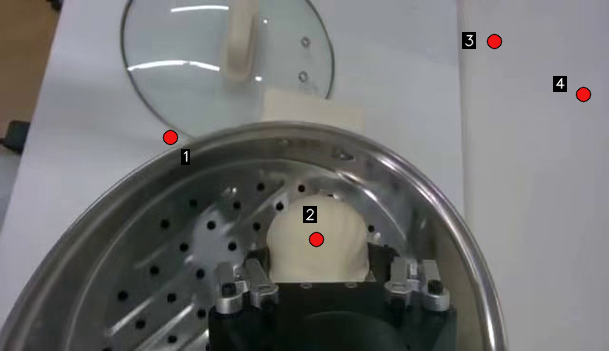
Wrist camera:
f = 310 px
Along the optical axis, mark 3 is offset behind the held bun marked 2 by 29.6cm.
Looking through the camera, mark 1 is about 39.0cm away.
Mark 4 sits 41.7cm from the camera.
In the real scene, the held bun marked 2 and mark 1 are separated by 26.1cm, point to point.
